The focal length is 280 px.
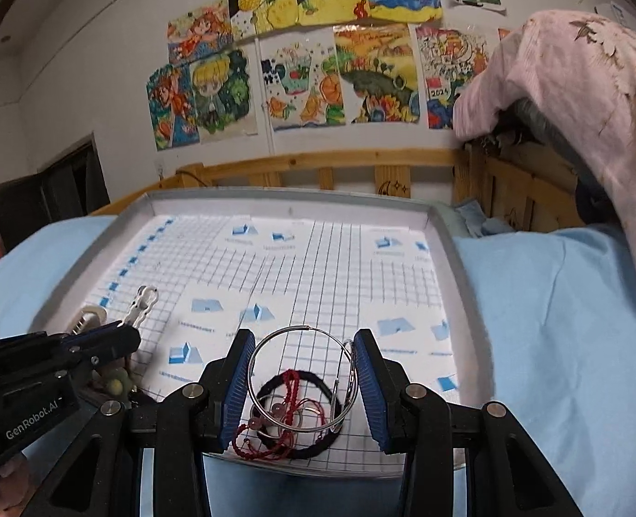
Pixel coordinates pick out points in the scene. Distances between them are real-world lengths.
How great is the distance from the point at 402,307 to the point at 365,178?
784 mm

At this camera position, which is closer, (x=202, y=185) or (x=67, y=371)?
(x=67, y=371)

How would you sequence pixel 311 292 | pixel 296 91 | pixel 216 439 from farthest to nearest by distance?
pixel 296 91, pixel 311 292, pixel 216 439

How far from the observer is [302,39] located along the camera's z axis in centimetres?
75.0

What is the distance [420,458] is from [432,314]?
171mm

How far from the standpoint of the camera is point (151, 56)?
82.4cm

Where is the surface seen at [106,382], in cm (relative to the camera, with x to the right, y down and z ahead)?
(-13.3, 7.8, 13.0)

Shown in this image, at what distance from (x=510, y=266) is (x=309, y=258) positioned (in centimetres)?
18.8

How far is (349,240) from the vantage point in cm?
27.7

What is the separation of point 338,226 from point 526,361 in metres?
0.219

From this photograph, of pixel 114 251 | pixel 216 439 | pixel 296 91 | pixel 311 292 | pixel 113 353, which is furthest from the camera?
pixel 296 91

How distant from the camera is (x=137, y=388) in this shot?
15.1 cm

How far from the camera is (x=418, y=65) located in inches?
28.71

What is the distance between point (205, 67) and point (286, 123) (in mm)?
412

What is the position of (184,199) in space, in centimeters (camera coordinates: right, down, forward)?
(-16.2, -7.3, 31.5)

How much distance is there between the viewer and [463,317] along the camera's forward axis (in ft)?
0.597

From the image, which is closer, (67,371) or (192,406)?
(192,406)

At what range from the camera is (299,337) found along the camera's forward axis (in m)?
0.192

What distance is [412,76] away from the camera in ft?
2.471

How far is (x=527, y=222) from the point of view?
1.744 feet

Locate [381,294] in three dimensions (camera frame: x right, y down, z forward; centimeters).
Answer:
(5.1, 2.8, 22.2)

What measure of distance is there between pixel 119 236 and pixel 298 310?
0.232 meters

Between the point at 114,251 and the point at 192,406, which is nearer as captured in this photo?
the point at 192,406
